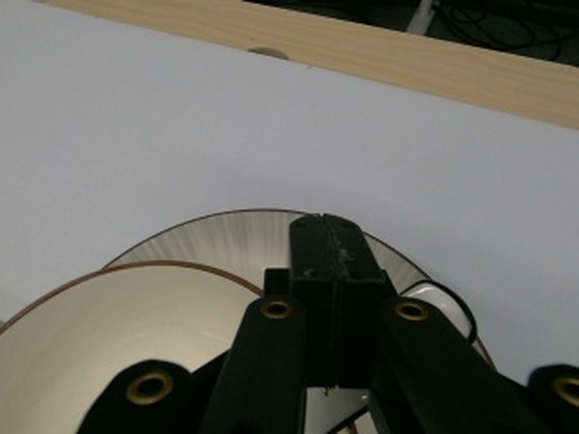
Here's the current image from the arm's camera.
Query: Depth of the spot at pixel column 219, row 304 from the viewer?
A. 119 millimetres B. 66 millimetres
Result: A
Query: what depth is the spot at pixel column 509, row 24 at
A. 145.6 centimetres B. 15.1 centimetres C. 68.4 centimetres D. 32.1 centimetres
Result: A
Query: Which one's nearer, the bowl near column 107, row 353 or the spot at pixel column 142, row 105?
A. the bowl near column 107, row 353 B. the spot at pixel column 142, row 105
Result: A
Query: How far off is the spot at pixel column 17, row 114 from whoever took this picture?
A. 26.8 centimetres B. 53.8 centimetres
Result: A
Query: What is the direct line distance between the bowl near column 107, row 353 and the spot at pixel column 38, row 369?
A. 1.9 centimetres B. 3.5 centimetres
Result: A
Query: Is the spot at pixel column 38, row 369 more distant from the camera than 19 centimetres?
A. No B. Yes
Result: A
